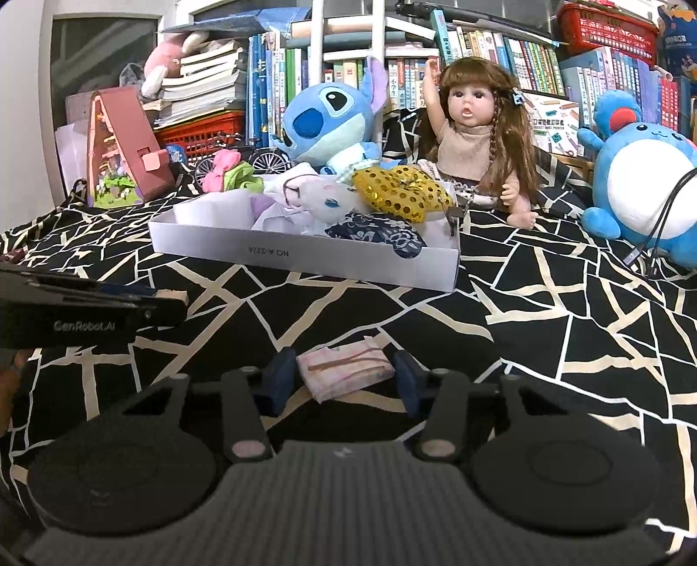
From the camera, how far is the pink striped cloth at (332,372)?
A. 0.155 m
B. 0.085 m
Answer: A.
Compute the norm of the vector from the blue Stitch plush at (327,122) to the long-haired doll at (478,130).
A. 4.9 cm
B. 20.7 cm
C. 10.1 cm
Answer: B.
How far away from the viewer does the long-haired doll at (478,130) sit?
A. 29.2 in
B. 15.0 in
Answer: B.
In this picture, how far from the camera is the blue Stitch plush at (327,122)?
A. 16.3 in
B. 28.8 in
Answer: A.
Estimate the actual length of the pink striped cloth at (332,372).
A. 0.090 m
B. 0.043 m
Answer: B.
